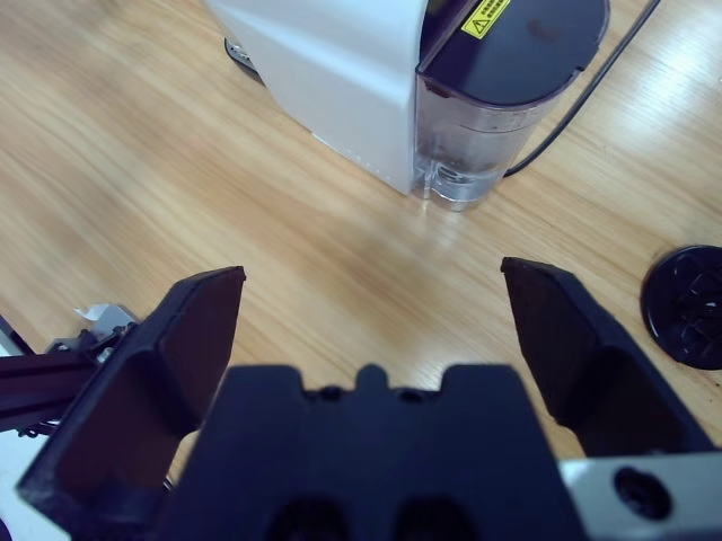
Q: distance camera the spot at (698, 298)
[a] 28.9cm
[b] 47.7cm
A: [a]
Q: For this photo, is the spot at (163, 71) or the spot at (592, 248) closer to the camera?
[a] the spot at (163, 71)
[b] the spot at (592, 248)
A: [b]
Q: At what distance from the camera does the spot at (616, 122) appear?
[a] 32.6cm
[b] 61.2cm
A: [a]
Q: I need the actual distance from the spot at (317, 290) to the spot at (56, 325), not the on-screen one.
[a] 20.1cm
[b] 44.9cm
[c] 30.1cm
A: [c]
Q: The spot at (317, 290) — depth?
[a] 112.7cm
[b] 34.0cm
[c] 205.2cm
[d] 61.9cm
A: [b]
